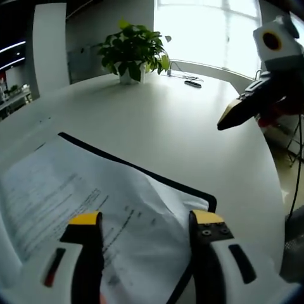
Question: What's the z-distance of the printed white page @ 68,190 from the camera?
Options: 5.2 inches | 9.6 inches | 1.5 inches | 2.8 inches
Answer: 5.2 inches

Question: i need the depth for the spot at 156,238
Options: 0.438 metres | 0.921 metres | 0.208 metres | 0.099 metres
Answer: 0.099 metres

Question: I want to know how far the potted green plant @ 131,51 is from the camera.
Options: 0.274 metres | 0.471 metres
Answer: 0.471 metres

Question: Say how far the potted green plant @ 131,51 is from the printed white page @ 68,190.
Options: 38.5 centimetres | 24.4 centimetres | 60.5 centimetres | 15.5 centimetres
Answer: 60.5 centimetres

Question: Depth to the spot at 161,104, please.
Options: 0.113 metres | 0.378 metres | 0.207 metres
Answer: 0.378 metres

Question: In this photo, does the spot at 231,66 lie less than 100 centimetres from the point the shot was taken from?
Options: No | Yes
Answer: No

